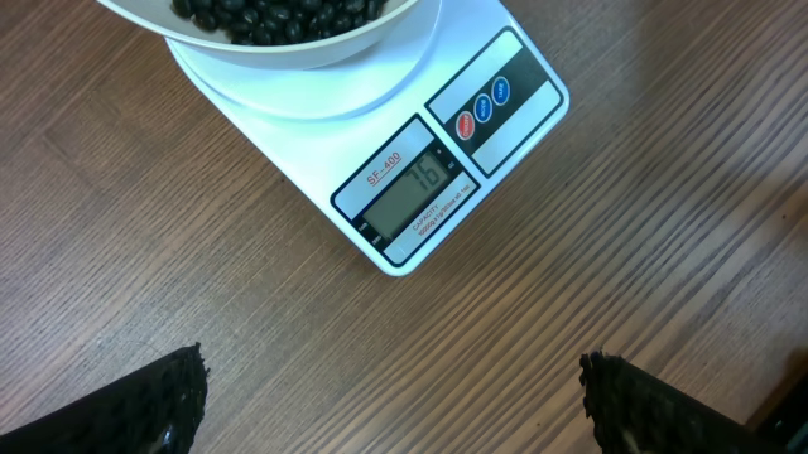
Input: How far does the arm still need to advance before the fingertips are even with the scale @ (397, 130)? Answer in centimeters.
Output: 15.1
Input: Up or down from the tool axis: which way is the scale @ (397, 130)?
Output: up
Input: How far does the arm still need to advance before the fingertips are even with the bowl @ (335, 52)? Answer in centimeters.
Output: 9.2
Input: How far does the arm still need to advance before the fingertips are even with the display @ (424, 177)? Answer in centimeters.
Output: 14.6
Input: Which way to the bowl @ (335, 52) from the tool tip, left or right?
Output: left
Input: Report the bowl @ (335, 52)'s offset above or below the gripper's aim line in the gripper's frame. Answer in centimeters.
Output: up 6.4
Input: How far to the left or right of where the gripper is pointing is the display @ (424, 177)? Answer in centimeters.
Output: right 1.1
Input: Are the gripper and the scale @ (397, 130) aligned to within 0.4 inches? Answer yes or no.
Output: no
